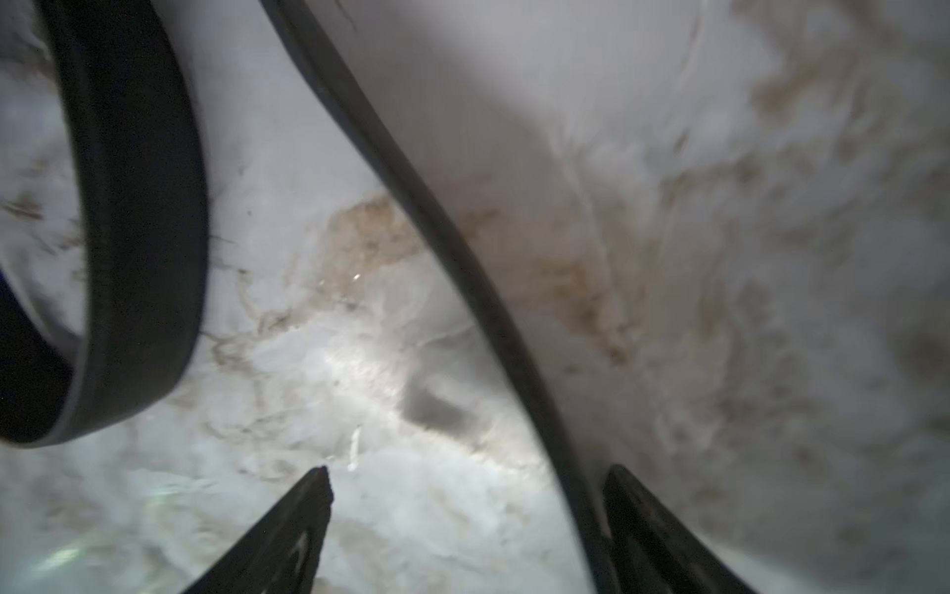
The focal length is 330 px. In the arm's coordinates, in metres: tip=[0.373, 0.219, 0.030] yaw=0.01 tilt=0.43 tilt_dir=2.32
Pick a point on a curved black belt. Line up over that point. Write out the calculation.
Curved black belt: pixel (133, 130)
Where the gripper would land: (482, 457)
Error right in the picture ≈ -0.104 m
Error up in the picture ≈ 0.096 m
Picture right, in the arm's axes = (cos(yaw), sin(yaw)) = (cos(0.01), sin(0.01)) = (1.000, 0.010)
Picture up, in the arm's axes = (-sin(yaw), cos(yaw)) = (-0.010, 1.000)
Move = error right × picture right + error up × picture up = -0.104 × (1.000, 0.010) + 0.096 × (-0.010, 1.000) = (-0.105, 0.095) m
New position = tip + move = (0.373, 0.219) + (-0.105, 0.095) = (0.268, 0.314) m
Length of the move = √((-0.105)² + 0.095²) = 0.142 m
Lined up to begin with (within 0.02 m)? 0.142 ≥ 0.02, so no
